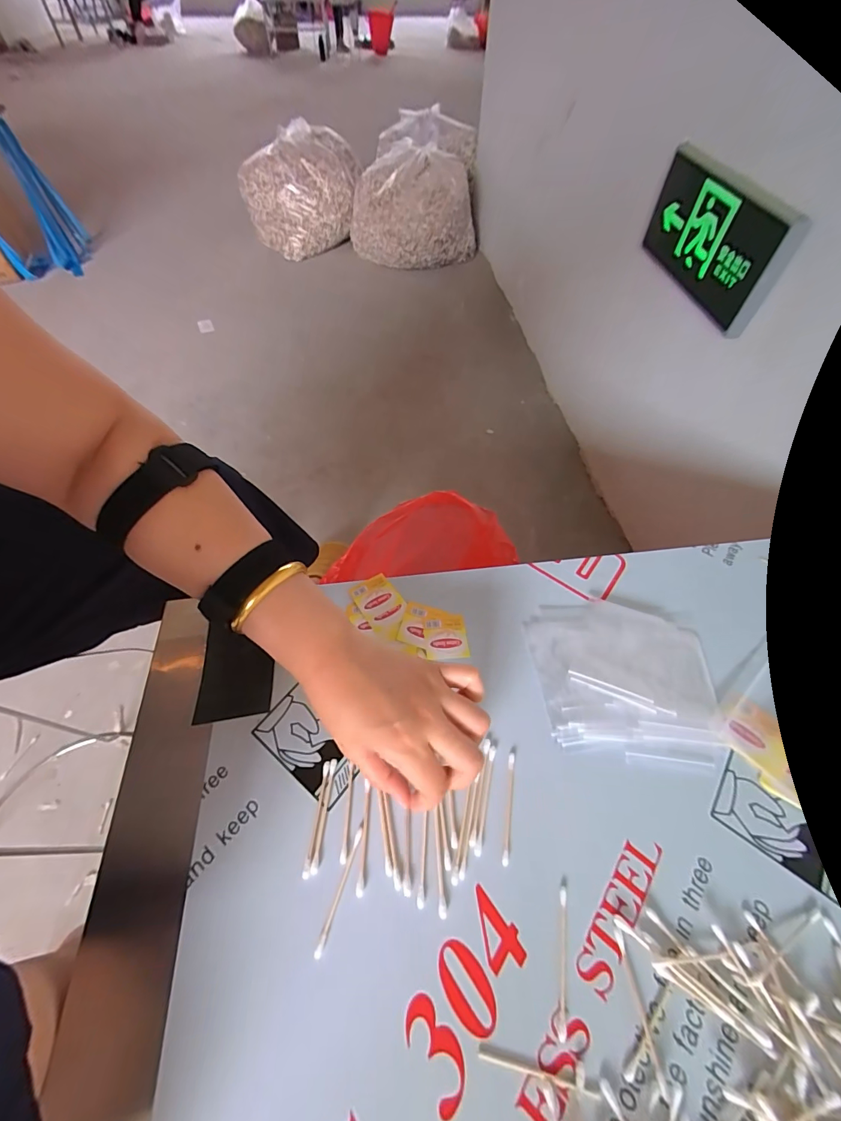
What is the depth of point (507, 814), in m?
0.31
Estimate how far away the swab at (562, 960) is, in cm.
26.4
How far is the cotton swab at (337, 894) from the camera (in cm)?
28.1
